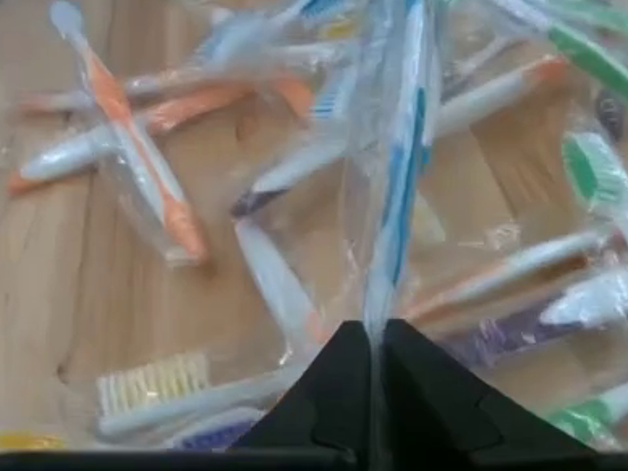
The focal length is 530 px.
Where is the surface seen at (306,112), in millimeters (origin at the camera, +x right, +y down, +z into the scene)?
(-3, -52, 226)

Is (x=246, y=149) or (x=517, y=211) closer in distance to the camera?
(x=517, y=211)

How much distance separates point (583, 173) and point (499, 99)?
4.9cm

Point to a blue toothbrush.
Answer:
(405, 151)

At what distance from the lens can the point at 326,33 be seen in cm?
24.2

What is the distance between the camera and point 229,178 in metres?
0.221

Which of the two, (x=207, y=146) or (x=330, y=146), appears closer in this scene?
(x=330, y=146)

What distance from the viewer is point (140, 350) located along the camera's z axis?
0.180m

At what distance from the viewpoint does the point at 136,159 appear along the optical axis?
21.8 cm

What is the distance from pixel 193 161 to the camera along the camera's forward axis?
230mm

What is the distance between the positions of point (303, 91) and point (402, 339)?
0.158 meters

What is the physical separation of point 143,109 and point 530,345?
7.57 inches

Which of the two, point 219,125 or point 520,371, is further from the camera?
point 219,125

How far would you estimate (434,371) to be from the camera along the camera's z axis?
7.9 cm

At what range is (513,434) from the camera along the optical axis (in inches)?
2.35

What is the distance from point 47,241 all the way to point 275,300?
0.348 ft

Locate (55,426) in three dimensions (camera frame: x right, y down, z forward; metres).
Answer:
(-0.083, 0.061, 0.168)

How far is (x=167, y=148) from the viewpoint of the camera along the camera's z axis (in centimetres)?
23.7
